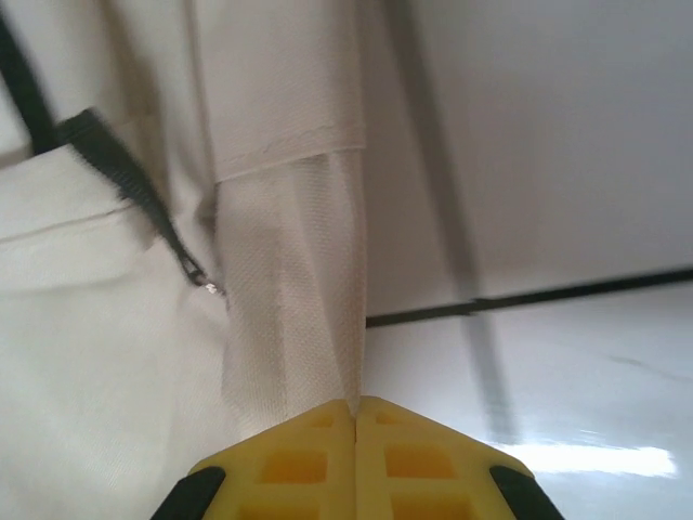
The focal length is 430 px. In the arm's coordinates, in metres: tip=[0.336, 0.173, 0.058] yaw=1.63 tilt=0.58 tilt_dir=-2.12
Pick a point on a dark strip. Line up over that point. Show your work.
Dark strip: at (682, 275)
Spot straight below the gripper: (425, 354)
Offset right in the image ≈ 0.063 m
Offset up in the image ≈ 0.029 m
Image right, in the arm's axes = (cos(yaw), sin(yaw)) = (cos(1.63), sin(1.63)) = (-0.059, 0.998)
Image up, in the arm's axes = (-sin(yaw), cos(yaw)) = (-0.998, -0.059)
Move = offset right · image right + offset up · image up = 0.063 · (-0.059, 0.998) + 0.029 · (-0.998, -0.059) = (-0.033, 0.061) m
New position = tip + move = (0.336, 0.173) + (-0.033, 0.061) = (0.303, 0.234) m
Distance to move = √((-0.033)² + 0.061²) = 0.069 m
Lined up before the move (within 0.02 m)? 0.069 ≥ 0.02, so no
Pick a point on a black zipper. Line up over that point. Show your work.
Black zipper: at (82, 130)
Spot straight below the gripper: (425, 354)
Offset right in the image ≈ -0.076 m
Offset up in the image ≈ 0.069 m
Image right, in the arm's axes = (cos(yaw), sin(yaw)) = (cos(1.63), sin(1.63)) = (-0.059, 0.998)
Image up, in the arm's axes = (-sin(yaw), cos(yaw)) = (-0.998, -0.059)
Move = offset right · image right + offset up · image up = -0.076 · (-0.059, 0.998) + 0.069 · (-0.998, -0.059) = (-0.064, -0.080) m
New position = tip + move = (0.336, 0.173) + (-0.064, -0.080) = (0.272, 0.093) m
Distance to move = √((-0.064)² + (-0.080)²) = 0.102 m
Lined up before the move (within 0.02 m)? 0.102 ≥ 0.02, so no
